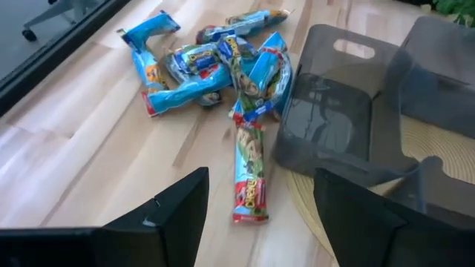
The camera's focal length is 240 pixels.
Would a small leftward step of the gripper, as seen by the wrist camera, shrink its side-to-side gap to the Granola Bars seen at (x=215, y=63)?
yes
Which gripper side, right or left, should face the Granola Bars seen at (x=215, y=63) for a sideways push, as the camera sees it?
left
